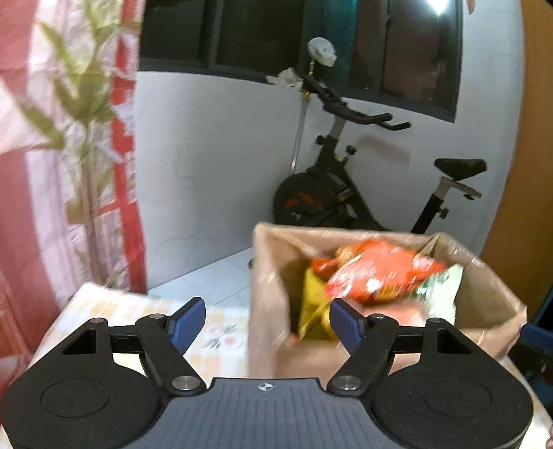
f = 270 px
(1) Who's farther from the camera here, the surface at x=166, y=194 or the surface at x=276, y=176?
(A) the surface at x=166, y=194
(B) the surface at x=276, y=176
Solution: (B)
(2) What is the direct line distance between the surface at x=313, y=28 and the surface at x=381, y=96?
(A) 1.30m
(B) 4.80m
(C) 0.68m
(D) 2.50m
Solution: (C)
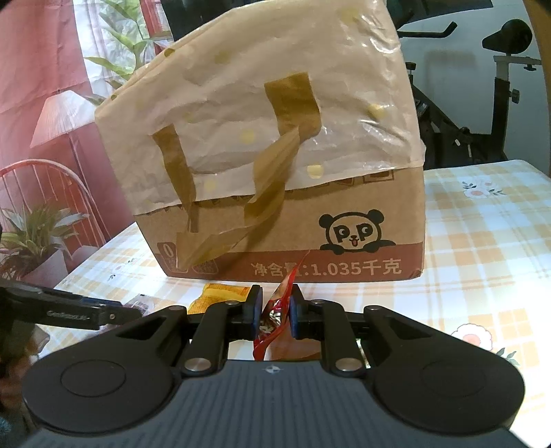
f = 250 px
(3) Who's farther from the camera here, the surface at x=155, y=152 or the surface at x=88, y=102?
(A) the surface at x=88, y=102
(B) the surface at x=155, y=152
Solution: (A)
(4) What is the direct line distance between the surface at x=205, y=107 and the surface at x=108, y=141?
(A) 0.07m
(B) 0.54m
(C) 0.14m
(D) 0.27m
Solution: (C)
